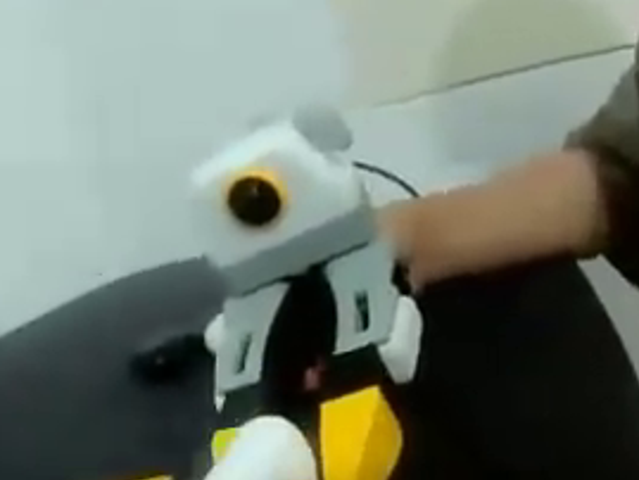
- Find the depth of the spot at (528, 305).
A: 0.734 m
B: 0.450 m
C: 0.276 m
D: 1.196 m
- C
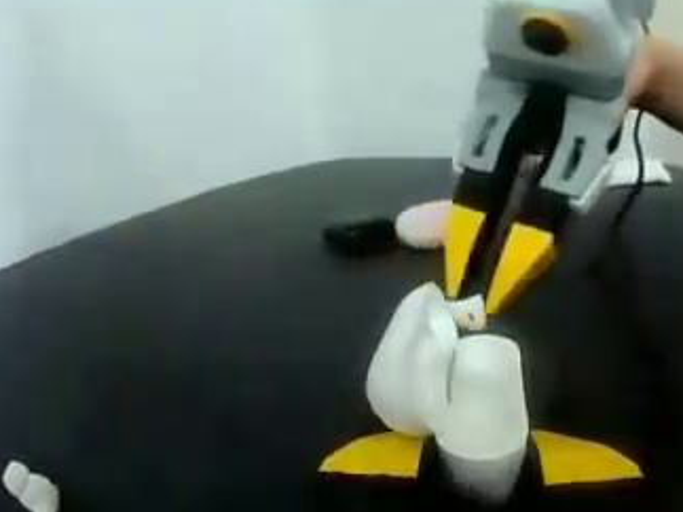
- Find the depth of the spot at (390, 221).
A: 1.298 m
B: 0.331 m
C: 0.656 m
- B
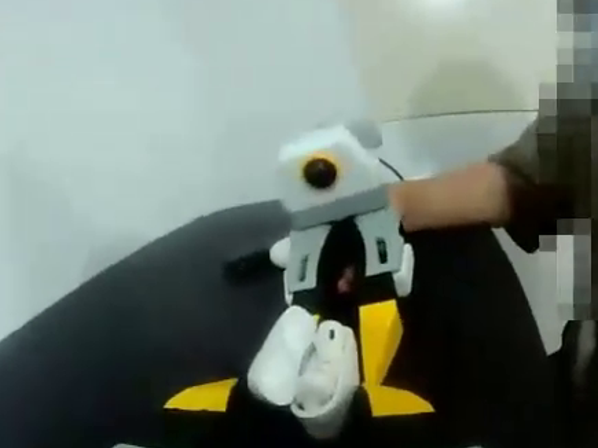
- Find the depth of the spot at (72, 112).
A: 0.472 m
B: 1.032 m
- A
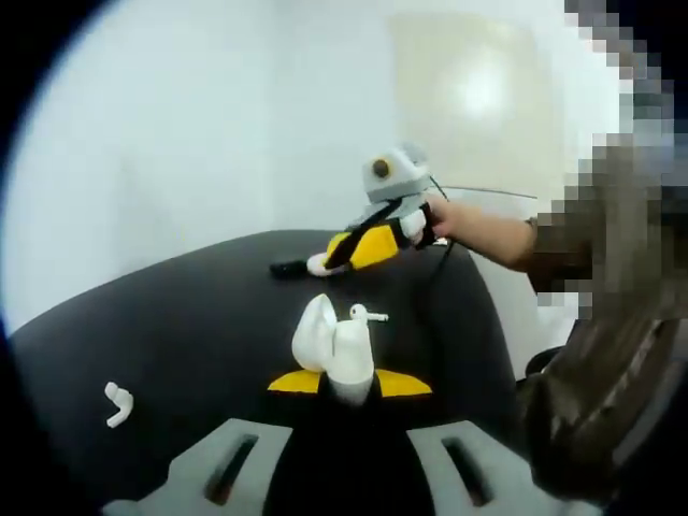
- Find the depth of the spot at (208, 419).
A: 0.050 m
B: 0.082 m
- B
